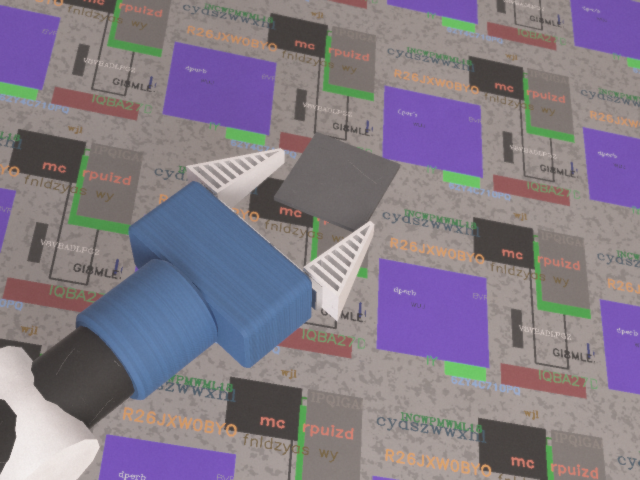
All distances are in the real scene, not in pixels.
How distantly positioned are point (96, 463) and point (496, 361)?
1.082 ft

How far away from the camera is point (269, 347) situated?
0.77 meters

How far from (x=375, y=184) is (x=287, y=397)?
188 mm

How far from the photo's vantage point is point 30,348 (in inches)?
34.72

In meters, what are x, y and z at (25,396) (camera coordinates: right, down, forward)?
(-0.169, 0.090, 0.693)

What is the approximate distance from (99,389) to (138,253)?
109mm

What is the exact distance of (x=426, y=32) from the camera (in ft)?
3.85

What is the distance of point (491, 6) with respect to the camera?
3.998 feet

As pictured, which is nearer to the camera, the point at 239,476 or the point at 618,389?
the point at 239,476

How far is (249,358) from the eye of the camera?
0.75 metres

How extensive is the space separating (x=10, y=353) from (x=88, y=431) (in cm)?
6.5

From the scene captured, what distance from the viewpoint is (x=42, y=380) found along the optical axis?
0.71m

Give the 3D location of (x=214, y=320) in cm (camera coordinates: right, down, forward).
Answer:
(-6.5, 5.0, 74.8)

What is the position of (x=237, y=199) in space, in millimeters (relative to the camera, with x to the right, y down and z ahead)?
(-56, -28, 827)

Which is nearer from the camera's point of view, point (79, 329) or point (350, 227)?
point (79, 329)

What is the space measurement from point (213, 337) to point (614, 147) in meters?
0.54

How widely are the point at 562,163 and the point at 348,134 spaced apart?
0.670 feet

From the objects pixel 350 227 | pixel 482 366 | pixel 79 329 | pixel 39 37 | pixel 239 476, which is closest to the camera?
pixel 79 329

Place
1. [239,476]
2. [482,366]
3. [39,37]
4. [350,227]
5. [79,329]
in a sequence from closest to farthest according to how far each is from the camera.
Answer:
1. [79,329]
2. [350,227]
3. [239,476]
4. [482,366]
5. [39,37]

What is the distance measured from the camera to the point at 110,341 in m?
0.72

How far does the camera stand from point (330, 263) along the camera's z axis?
2.536 ft

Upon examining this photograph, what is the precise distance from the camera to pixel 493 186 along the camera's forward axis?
1.08 metres
